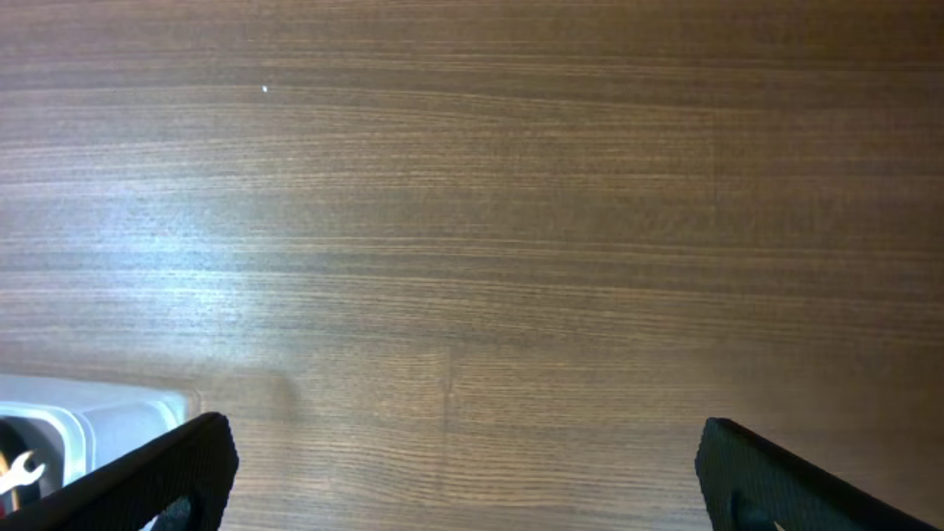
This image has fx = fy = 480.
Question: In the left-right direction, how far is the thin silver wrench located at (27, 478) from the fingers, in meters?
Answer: left by 0.292 meters

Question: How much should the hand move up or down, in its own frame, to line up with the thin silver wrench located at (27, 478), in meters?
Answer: down by 0.188 meters

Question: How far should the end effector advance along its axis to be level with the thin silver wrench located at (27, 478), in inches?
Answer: approximately 6.0 inches

